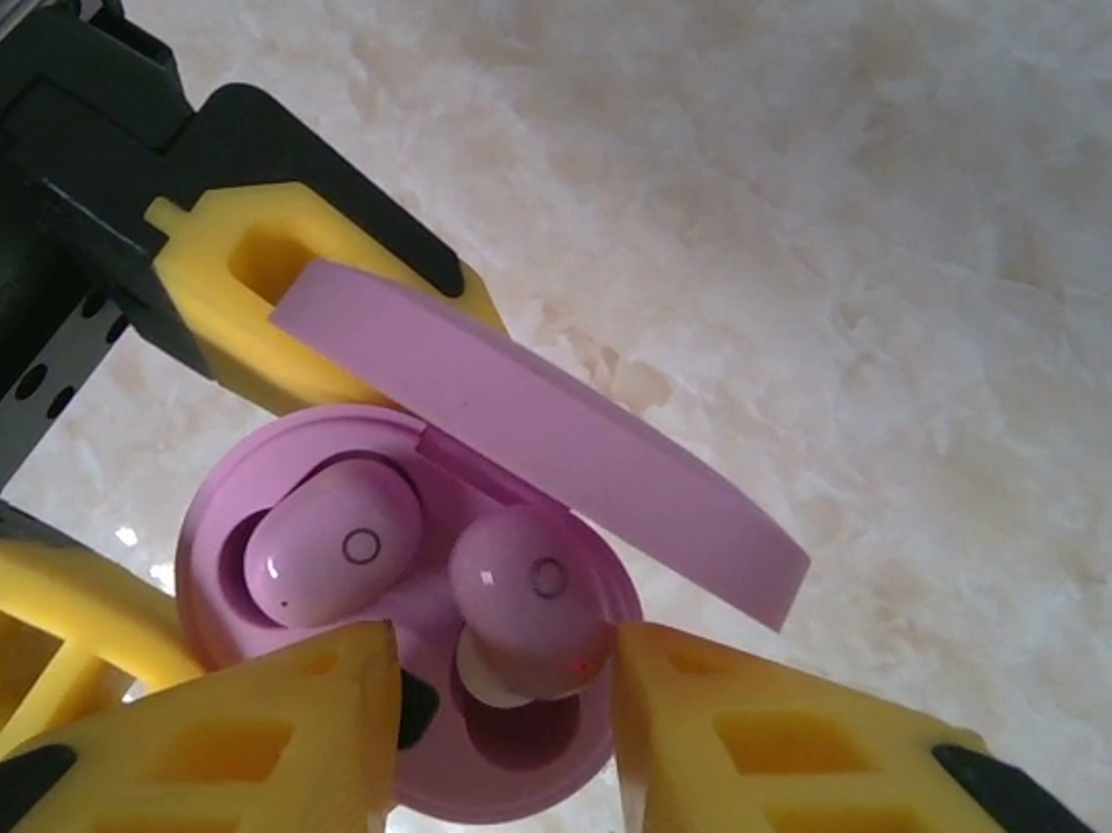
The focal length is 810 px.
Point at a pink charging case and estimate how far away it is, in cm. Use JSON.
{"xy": [223, 516], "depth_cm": 9.4}
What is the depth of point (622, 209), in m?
0.409
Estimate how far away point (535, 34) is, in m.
0.432
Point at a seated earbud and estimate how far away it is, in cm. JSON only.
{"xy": [324, 557], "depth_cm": 8.8}
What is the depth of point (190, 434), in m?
0.407
